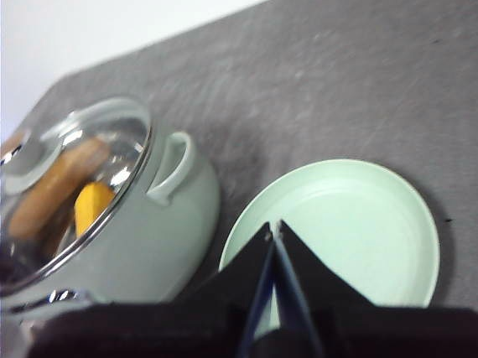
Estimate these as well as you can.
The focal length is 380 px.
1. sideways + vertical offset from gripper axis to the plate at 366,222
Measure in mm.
84 mm to the right, then 108 mm down
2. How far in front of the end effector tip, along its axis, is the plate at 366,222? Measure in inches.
7.3 in
